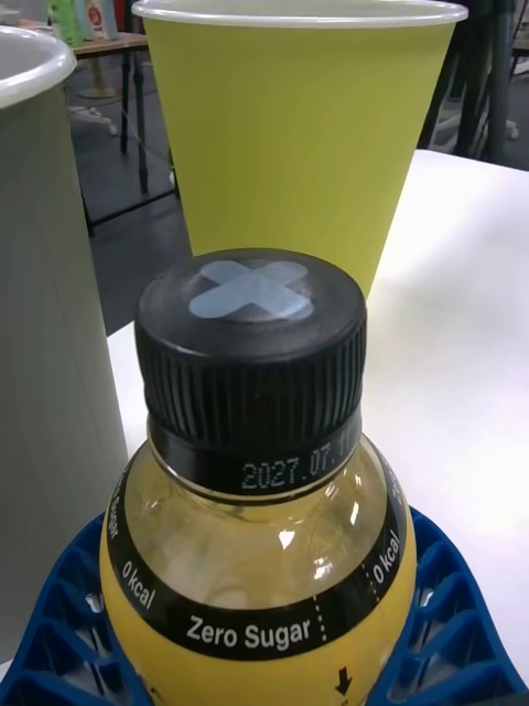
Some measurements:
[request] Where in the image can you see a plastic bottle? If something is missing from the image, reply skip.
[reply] (258, 441)
